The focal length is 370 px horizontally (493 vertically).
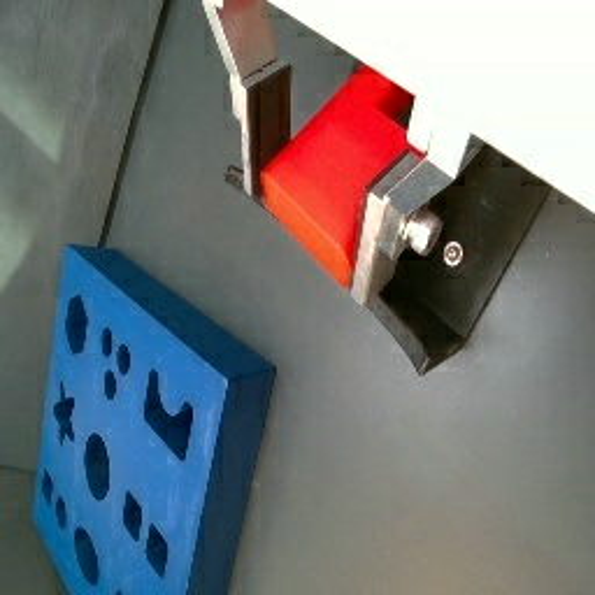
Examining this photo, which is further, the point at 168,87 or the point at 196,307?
the point at 168,87

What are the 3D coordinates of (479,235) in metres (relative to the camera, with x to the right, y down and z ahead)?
(0.095, -0.024, 0.181)

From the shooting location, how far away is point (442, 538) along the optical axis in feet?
0.65

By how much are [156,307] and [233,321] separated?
0.06 metres

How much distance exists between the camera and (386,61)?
0.267 feet

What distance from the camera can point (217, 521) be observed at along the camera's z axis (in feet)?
0.82

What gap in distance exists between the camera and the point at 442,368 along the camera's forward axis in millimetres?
198

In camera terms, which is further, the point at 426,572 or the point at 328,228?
the point at 426,572

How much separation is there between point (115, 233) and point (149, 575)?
0.25 meters

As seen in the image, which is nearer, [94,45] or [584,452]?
[584,452]

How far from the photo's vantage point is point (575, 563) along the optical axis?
6.48 inches

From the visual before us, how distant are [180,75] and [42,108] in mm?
136

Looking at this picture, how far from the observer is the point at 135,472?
276 mm

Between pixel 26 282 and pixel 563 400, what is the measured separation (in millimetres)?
472

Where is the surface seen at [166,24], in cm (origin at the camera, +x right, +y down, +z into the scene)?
(-11.5, -19.2, 33.4)

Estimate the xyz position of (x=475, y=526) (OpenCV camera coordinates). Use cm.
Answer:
(9.6, 8.9, 18.8)

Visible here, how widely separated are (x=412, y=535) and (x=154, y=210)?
0.29m

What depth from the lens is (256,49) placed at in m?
0.14

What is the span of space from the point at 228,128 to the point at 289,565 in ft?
0.82

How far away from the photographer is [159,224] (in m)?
0.34

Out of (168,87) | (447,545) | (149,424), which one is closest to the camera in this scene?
(447,545)

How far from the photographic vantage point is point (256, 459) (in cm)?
27.2

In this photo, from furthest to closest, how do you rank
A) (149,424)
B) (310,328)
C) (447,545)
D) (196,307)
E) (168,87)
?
(168,87)
(196,307)
(149,424)
(310,328)
(447,545)
